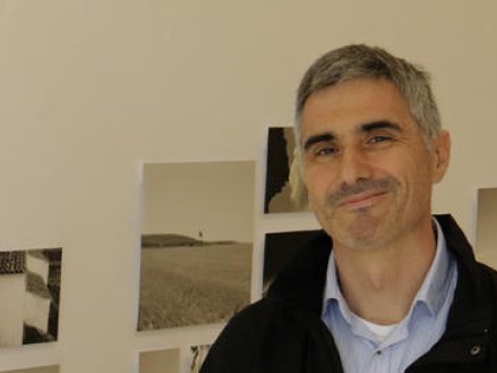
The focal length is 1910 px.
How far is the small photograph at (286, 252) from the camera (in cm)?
354.7
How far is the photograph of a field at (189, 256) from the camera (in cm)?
339.3
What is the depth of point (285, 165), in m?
3.523
